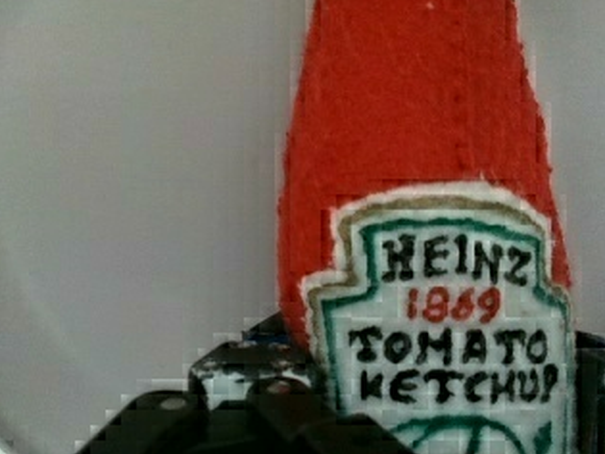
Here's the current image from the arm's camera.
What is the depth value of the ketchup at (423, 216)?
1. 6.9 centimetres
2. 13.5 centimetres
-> 2.
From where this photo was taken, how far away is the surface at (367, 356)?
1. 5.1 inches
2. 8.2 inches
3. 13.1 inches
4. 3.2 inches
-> 1.
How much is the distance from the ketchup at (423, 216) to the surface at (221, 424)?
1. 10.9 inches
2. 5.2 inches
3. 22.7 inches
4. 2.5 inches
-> 4.
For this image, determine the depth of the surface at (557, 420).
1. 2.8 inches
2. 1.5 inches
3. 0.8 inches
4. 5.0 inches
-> 4.
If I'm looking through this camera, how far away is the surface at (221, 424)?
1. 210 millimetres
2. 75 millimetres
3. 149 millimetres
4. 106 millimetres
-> 4.
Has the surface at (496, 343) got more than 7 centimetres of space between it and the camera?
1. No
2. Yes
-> 2.
